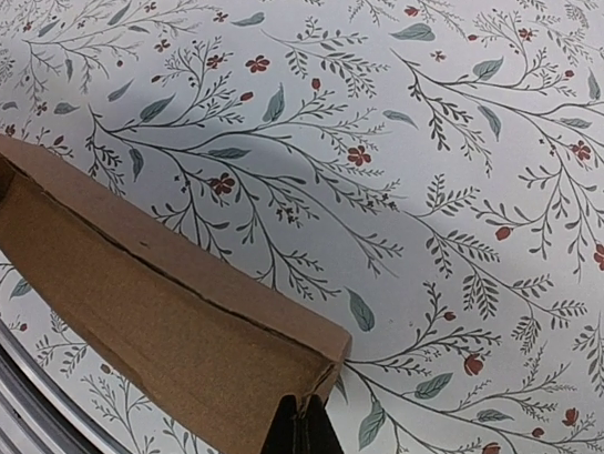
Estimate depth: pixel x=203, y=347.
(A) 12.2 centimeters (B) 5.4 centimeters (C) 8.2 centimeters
A

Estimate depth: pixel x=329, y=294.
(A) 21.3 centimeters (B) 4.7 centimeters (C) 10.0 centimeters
A

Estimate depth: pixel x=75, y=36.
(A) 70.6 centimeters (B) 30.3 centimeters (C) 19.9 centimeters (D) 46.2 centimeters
B

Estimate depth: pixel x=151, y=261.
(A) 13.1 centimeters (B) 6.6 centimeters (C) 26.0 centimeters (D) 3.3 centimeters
A

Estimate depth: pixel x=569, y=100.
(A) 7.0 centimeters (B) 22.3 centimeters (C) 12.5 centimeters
B

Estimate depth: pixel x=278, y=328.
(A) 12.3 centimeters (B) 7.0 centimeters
A

